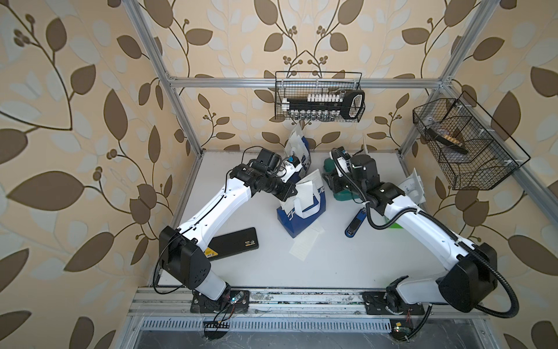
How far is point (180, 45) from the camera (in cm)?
83.8
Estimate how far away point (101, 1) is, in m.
0.653
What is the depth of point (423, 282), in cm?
54.8
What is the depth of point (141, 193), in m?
0.795
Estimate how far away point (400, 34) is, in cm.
80.3
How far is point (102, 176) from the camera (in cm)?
63.4
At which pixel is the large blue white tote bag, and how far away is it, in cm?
(297, 143), 100.8 cm
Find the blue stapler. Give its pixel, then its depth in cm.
(358, 219), 92.2 cm
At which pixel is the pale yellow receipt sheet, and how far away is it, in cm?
(302, 243), 89.6 cm
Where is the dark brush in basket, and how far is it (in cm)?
(447, 140), 75.9 cm
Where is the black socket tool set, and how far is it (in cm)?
(347, 104), 85.3 cm
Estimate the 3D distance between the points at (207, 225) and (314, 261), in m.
0.539
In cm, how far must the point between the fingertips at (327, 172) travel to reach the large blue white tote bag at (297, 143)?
26.6
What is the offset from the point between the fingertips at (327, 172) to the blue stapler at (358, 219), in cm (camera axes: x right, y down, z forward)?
15.5, 20.3, 11.7
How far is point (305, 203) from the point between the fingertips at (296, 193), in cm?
5.0
